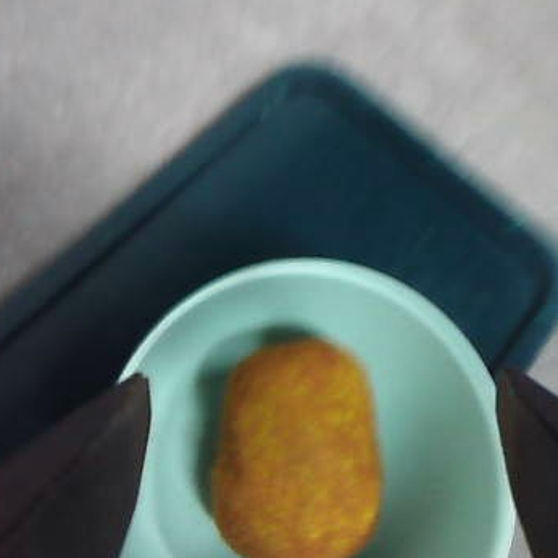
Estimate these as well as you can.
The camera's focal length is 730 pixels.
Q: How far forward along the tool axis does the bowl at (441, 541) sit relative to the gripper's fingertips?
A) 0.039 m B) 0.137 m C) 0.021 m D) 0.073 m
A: D) 0.073 m
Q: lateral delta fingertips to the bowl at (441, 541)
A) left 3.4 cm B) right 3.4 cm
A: B) right 3.4 cm
